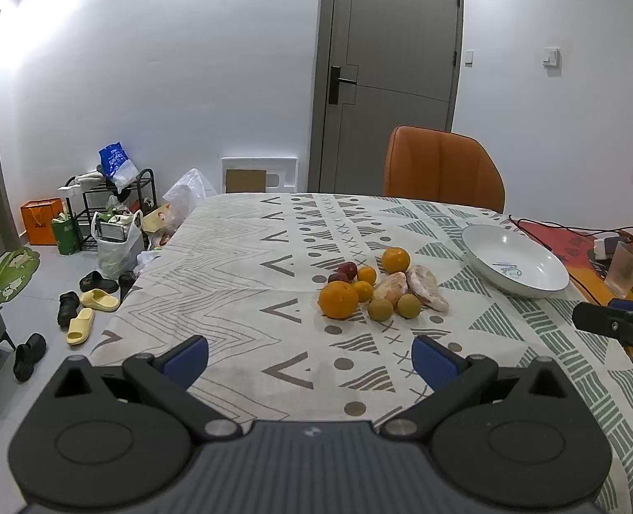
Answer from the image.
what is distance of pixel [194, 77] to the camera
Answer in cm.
Somewhere near 144.7 cm.
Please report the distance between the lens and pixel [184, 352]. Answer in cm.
Close to 11.1 cm.
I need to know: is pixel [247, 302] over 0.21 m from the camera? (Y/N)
Y.
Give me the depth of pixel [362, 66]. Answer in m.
The depth is 1.508 m.
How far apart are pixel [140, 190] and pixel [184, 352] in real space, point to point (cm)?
Roughly 178.6 cm in a straight line.
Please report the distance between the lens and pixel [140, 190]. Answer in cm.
Somewhere near 155.0 cm.
